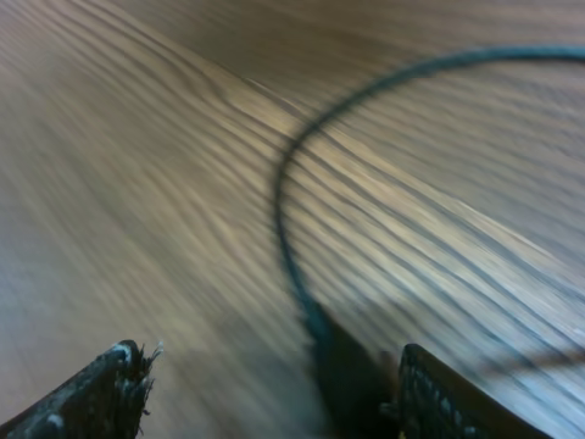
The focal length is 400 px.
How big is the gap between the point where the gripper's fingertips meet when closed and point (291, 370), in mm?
23

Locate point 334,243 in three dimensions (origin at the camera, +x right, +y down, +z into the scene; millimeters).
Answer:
(14, 8, 130)

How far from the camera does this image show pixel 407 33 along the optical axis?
0.540 feet

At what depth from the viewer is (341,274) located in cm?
12.5

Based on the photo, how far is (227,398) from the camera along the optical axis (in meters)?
0.116

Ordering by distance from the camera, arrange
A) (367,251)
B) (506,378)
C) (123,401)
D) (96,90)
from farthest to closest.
(96,90) → (367,251) → (506,378) → (123,401)

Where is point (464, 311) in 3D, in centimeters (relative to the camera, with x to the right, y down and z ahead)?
(4.9, 2.6, 11.4)

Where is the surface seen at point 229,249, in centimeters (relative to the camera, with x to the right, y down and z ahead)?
(-2.2, 1.0, 13.7)

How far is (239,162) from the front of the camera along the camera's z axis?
0.153 meters

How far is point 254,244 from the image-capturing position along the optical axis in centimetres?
13.6

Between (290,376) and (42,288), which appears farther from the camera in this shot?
(42,288)

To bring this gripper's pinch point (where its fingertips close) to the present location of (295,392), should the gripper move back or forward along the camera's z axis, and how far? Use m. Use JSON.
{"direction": "forward", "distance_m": 0.018}

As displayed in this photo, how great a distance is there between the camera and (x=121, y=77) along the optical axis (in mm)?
191

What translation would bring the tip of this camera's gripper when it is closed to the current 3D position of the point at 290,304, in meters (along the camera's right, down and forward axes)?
(0.003, -0.008, 0.030)

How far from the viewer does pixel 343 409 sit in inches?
4.28

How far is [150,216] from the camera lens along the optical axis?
0.150 metres

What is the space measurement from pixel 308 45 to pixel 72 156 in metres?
0.117

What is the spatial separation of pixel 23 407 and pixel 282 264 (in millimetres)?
98

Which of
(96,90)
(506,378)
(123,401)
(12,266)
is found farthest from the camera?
(96,90)

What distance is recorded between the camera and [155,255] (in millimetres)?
142

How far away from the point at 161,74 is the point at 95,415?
0.159 m

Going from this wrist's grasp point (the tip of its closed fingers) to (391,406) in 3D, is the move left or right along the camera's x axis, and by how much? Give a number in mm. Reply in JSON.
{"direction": "right", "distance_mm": 31}

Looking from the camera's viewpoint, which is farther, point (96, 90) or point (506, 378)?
point (96, 90)

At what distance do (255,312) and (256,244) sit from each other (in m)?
0.024

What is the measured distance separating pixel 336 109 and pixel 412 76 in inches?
1.25

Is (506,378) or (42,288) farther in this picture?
(42,288)
